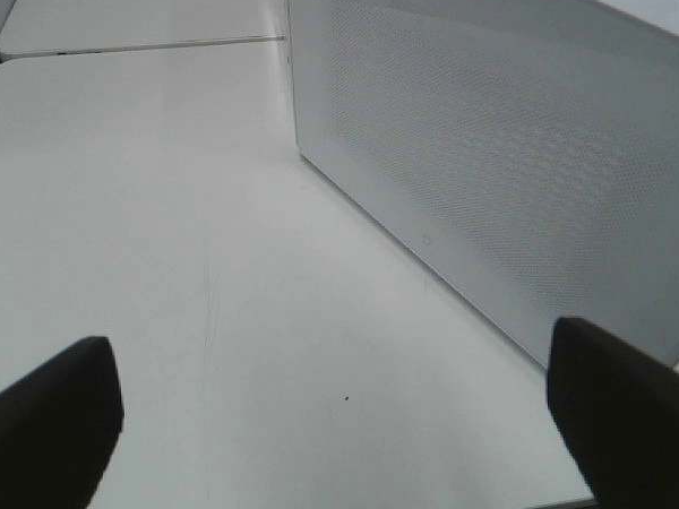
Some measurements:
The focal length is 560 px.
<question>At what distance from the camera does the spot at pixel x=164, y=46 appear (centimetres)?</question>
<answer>That's 68.0 cm.</answer>
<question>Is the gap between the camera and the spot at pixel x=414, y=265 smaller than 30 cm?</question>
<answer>no</answer>
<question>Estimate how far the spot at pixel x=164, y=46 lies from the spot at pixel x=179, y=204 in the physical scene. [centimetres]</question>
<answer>28.2 cm</answer>
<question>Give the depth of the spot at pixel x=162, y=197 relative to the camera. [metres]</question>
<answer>That's 0.512 m.</answer>
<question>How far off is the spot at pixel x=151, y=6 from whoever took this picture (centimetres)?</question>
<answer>Roughly 74.6 cm from the viewpoint.</answer>
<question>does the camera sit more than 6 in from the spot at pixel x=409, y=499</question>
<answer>yes</answer>
